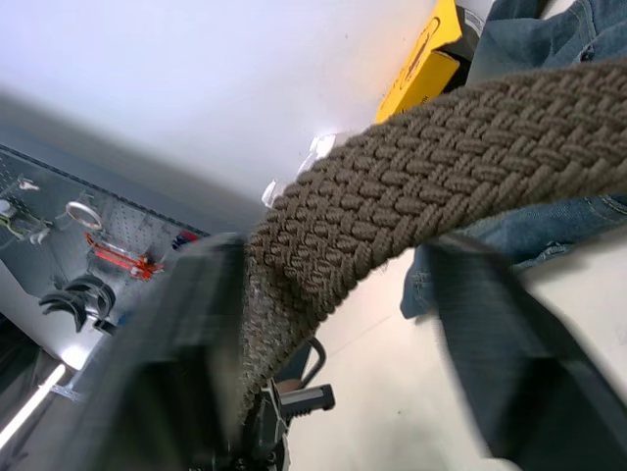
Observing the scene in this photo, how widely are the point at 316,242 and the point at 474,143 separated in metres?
0.038

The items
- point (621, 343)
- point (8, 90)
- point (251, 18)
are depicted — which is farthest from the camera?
point (8, 90)

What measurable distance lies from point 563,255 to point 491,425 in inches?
8.18

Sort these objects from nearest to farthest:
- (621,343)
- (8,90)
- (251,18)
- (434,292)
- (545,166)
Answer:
(545,166), (434,292), (621,343), (251,18), (8,90)

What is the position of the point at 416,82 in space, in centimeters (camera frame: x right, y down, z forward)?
(13.7, -19.5, 50.7)

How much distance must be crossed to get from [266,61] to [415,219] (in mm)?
695

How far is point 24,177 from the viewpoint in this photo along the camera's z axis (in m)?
1.046

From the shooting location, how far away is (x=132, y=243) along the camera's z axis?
1.219 m

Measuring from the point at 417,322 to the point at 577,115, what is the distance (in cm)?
36.4

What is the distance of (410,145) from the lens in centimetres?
7.3

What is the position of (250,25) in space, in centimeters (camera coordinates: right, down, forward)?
(-10.8, -34.9, 64.9)

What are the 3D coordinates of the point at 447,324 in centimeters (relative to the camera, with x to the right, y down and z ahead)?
(2.9, 2.1, 8.3)

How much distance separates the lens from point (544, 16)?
40.7cm

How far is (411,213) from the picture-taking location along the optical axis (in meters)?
0.073

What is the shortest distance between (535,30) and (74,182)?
107.9 centimetres

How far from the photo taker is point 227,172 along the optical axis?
0.925m

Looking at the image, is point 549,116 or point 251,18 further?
point 251,18

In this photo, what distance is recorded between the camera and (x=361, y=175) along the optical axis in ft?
0.260

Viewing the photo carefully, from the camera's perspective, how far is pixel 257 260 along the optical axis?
0.305ft

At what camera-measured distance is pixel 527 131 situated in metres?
0.067

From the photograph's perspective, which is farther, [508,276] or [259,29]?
[259,29]

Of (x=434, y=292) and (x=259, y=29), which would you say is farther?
(x=259, y=29)
